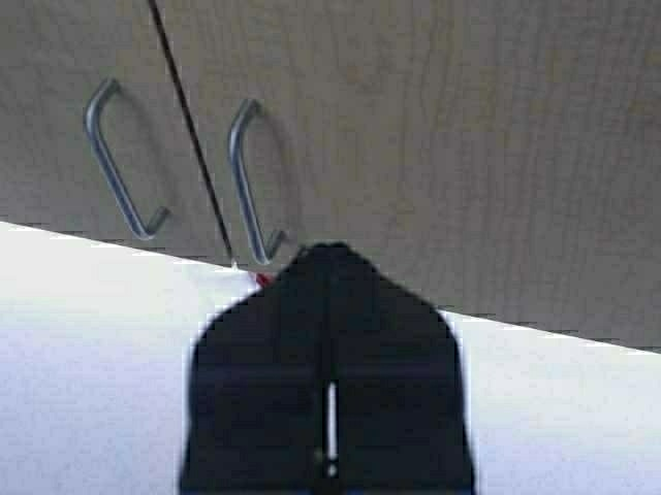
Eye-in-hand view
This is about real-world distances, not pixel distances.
Distance of the spot at (83, 472) relative to the spot at (165, 479)? Roughly is fine. Tell me briefly.
approx 9 centimeters
checking depth order, the spot at (420, 288) or the spot at (83, 472) nearer the camera? Answer in a sentence.
That would be the spot at (420, 288).
Next, the distance between the spot at (420, 288) and the spot at (31, 418). Roughly is fine. Answer in a sentence.
My estimate is 49 centimeters.
Estimate the distance between the camera and the spot at (92, 468). Roughly is fine. Tell me briefly.
Depth: 66 centimeters.
Is the spot at (31, 418) out past 130 centimeters from the camera? Yes or no?
No
Tell me the distance from the viewpoint to the spot at (165, 479). Roughly is fine. Tell me briefly.
About 65 centimeters from the camera.
